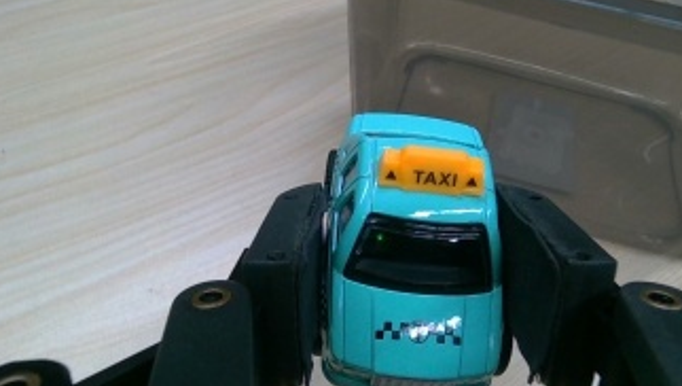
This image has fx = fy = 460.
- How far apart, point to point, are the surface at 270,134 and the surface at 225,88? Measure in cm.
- Close to 4.8 cm.
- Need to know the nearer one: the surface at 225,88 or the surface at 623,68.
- The surface at 623,68 is nearer.
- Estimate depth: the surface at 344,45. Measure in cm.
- Looks like 31.7 cm.
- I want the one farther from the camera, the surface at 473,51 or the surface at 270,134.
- It would be the surface at 270,134.
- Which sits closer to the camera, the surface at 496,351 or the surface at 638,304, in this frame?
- The surface at 638,304 is nearer.
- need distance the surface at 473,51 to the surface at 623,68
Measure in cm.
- Approximately 5.2 cm.
